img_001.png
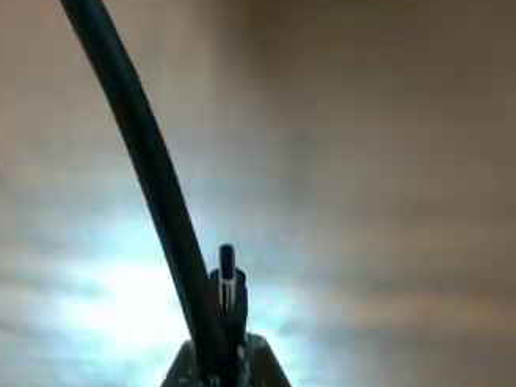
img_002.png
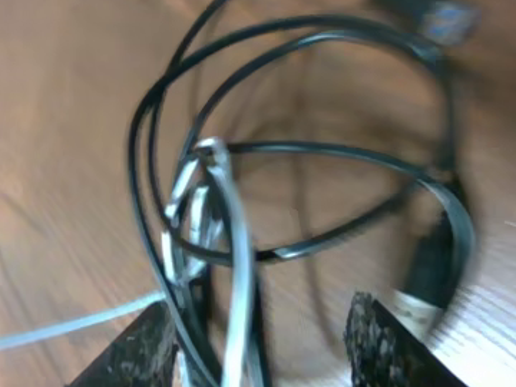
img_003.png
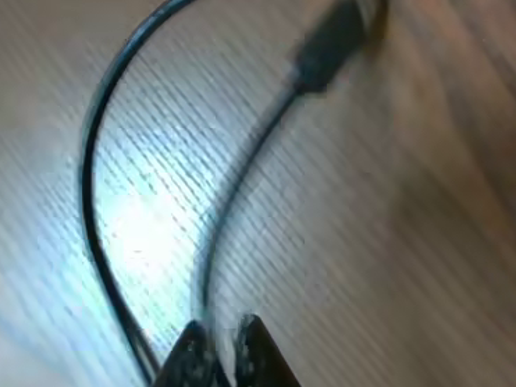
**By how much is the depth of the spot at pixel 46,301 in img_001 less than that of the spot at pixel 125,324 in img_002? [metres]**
0.105 metres

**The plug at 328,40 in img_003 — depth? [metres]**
About 0.153 metres

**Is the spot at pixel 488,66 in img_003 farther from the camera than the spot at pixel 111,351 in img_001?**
No

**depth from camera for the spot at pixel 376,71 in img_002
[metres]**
About 0.181 metres

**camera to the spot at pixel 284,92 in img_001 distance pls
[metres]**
About 0.157 metres

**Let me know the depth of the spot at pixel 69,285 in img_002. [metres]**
About 0.321 metres

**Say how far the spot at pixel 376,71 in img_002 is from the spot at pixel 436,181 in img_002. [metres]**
About 0.049 metres

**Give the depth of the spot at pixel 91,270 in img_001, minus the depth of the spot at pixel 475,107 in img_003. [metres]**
0.024 metres

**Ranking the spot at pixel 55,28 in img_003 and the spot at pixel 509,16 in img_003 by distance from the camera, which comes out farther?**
The spot at pixel 55,28 in img_003

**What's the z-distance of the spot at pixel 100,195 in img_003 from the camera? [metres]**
About 0.183 metres

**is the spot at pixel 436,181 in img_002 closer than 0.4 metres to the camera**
Yes

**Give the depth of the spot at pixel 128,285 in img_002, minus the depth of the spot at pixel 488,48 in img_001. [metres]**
0.123 metres

